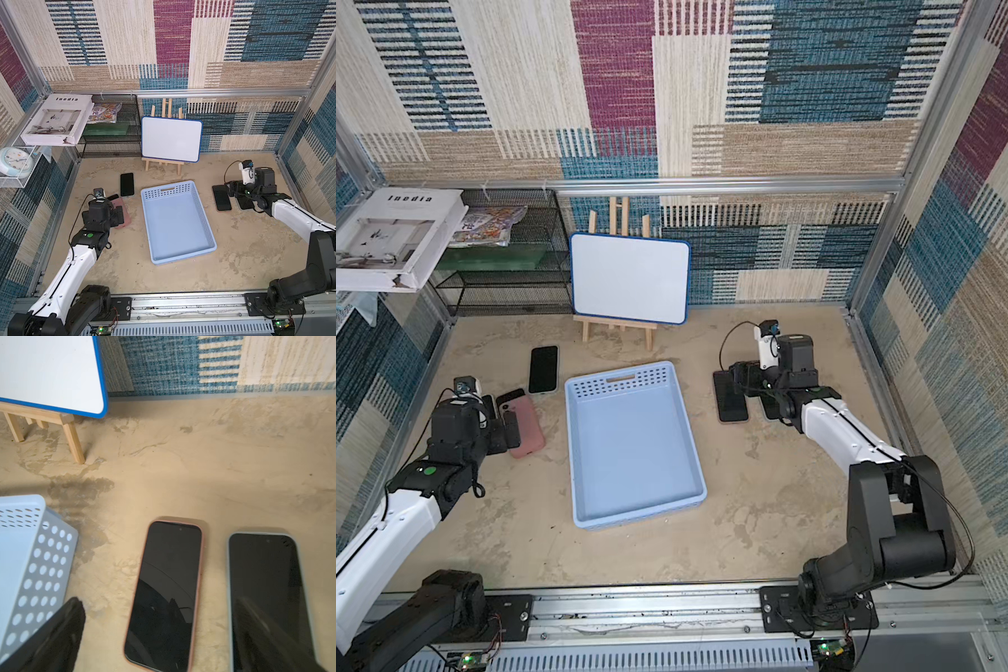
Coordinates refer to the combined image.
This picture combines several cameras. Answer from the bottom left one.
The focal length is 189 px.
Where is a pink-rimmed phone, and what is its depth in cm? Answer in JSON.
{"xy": [166, 592], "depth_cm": 22.1}
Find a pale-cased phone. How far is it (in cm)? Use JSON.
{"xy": [268, 583], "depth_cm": 20.3}
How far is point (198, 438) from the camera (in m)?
0.314
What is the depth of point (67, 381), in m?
0.250
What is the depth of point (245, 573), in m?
0.211
